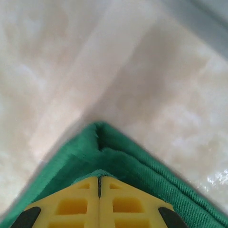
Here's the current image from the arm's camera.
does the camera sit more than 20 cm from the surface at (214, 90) no
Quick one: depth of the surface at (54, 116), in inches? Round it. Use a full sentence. The depth of the surface at (54, 116) is 5 in.
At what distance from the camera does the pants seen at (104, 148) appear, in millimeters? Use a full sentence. The pants seen at (104, 148) sits 119 mm from the camera.
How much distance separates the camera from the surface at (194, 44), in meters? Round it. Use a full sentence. In this image, the depth of the surface at (194, 44) is roughly 0.09 m.
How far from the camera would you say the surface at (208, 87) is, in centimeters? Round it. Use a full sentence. The surface at (208, 87) has a depth from the camera of 10 cm.
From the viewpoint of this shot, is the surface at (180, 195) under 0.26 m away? yes
